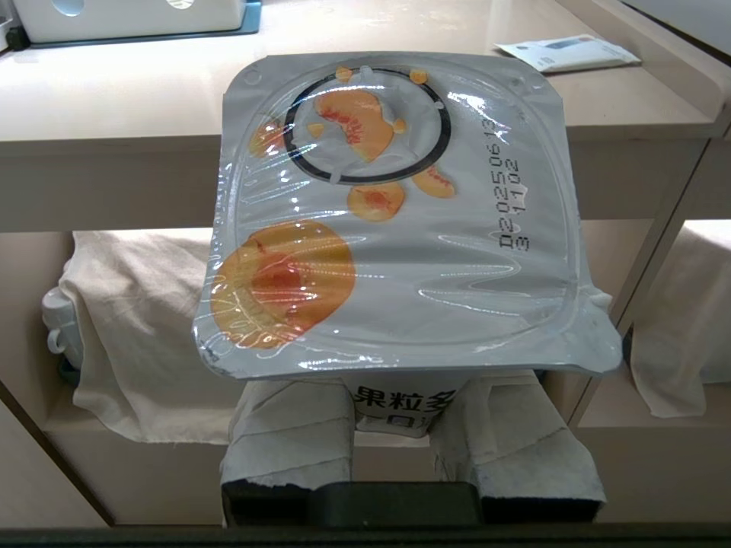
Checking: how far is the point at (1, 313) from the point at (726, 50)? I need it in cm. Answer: 93.5
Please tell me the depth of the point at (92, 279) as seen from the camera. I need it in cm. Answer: 74.7
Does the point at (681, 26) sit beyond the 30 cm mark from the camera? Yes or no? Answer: Yes
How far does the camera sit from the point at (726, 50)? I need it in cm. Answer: 52.2
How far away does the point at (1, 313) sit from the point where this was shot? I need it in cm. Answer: 66.4
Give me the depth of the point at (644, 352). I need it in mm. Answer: 826
